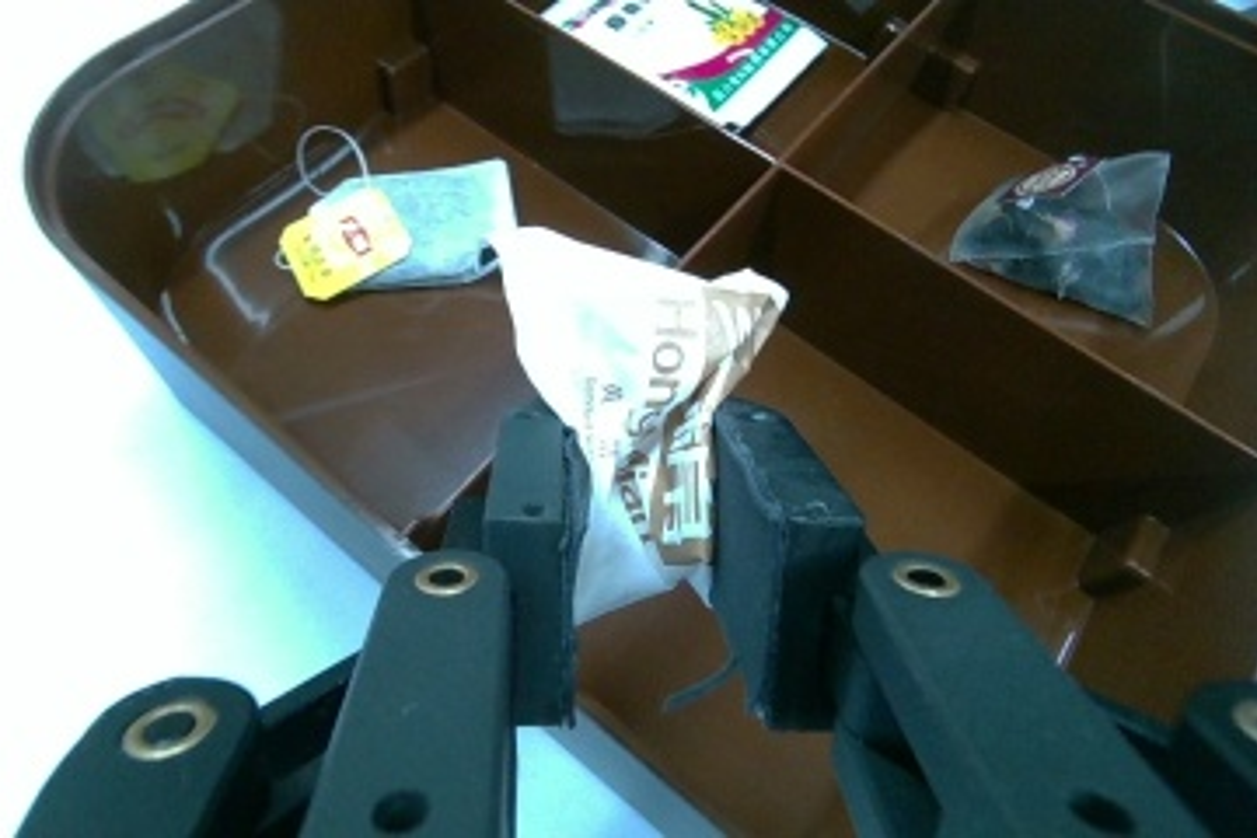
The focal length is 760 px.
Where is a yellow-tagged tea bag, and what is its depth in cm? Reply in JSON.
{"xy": [417, 221], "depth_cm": 21.1}
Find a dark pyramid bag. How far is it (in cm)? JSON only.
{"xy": [1077, 225], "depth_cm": 21.0}
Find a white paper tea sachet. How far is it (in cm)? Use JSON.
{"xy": [637, 375], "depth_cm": 9.6}
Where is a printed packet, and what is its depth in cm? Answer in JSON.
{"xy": [689, 36], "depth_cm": 25.6}
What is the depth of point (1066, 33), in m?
0.23
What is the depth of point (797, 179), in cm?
17.7
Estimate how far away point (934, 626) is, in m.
0.06
